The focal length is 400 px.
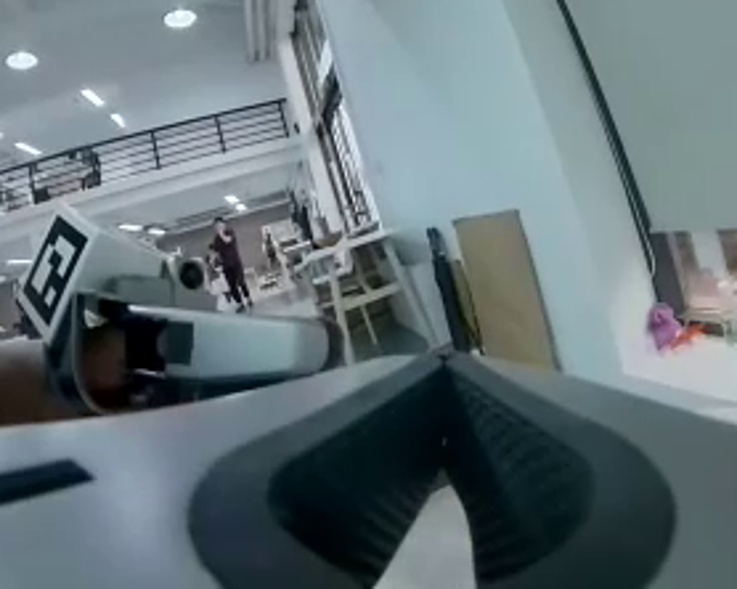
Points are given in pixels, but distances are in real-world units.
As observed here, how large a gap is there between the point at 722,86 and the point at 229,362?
1.207 meters

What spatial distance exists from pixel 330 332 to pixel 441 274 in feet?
7.191

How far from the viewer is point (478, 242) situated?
6.191 feet

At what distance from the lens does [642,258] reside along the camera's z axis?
1.219 m

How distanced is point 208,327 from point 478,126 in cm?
155.7

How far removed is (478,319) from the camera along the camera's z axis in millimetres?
2202

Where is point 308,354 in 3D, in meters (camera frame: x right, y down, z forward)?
(-0.027, 0.027, 0.192)

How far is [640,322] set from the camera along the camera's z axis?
1.236 m

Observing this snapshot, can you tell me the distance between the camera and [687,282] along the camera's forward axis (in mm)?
1224

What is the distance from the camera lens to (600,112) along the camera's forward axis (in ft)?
3.693

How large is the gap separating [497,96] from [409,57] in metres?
0.802

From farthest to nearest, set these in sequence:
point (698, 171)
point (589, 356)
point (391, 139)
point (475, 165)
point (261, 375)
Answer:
point (391, 139) → point (475, 165) → point (589, 356) → point (698, 171) → point (261, 375)

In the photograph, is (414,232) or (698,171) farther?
(414,232)

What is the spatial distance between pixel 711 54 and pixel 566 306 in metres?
1.007

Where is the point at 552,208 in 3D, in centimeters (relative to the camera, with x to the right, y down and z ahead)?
(62.9, -27.4, 126.1)

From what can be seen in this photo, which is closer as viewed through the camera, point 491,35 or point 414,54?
point 491,35

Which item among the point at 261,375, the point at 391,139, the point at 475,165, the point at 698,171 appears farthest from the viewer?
the point at 391,139

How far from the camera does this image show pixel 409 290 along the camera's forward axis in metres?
2.446

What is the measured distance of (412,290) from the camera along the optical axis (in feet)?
8.050

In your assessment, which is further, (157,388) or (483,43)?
(483,43)

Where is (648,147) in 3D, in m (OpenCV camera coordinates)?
(0.889, -0.425, 1.015)

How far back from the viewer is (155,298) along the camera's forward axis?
0.752 ft

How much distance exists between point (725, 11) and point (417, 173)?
1.825 meters
